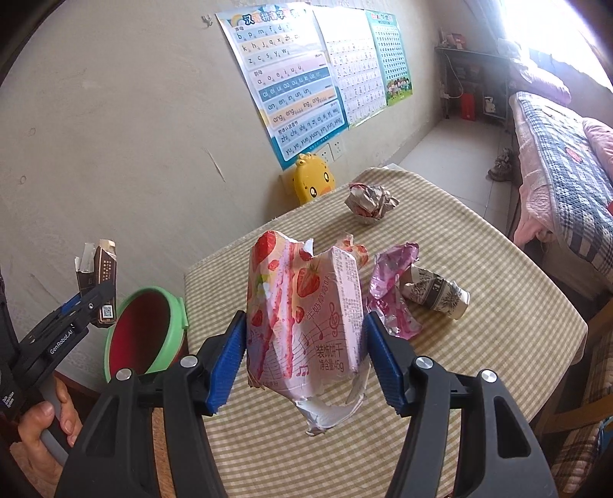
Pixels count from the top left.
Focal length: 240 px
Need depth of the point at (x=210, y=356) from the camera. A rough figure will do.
Roughly 8 cm.

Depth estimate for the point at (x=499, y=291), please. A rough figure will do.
Its depth is about 24 cm.

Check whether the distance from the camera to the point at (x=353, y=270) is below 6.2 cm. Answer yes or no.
no

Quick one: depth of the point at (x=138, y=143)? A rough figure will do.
I'd say 40 cm.

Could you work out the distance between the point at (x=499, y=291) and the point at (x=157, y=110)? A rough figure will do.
They're about 76 cm apart.

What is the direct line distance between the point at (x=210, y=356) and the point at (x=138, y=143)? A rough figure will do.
Roughly 57 cm in a straight line.

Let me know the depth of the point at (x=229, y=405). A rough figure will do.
Around 26 cm.

